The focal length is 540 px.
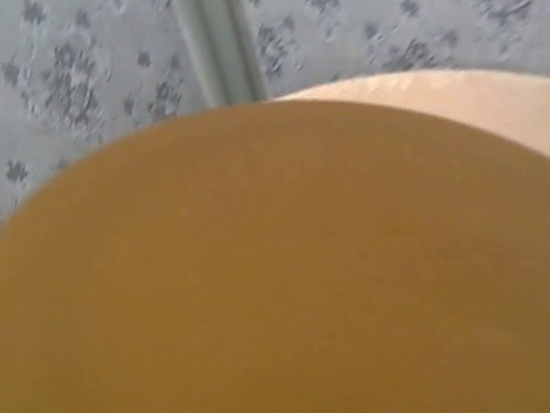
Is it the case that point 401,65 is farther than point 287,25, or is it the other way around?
point 287,25

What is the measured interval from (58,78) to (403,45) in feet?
0.71

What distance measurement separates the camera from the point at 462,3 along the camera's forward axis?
1.012 feet

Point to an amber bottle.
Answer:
(309, 317)

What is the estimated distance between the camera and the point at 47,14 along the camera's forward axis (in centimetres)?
29.1

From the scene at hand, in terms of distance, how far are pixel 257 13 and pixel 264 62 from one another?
0.04m

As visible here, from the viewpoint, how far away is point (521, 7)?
29.4 centimetres

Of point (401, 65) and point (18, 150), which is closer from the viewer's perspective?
point (18, 150)

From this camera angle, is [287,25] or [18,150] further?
[287,25]

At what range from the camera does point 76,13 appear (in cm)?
30.6

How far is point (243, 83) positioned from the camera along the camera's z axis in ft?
1.39

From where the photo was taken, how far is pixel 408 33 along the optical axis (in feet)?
1.12

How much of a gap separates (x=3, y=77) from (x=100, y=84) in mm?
66

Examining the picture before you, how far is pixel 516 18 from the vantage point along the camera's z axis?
300mm

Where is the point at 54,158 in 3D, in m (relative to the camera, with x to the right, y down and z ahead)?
(-0.131, -0.029, 0.317)

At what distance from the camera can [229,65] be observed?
0.41 meters

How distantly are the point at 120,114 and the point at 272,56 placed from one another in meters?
0.13

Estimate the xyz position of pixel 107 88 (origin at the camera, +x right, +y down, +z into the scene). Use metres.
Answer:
(-0.106, -0.075, 0.340)
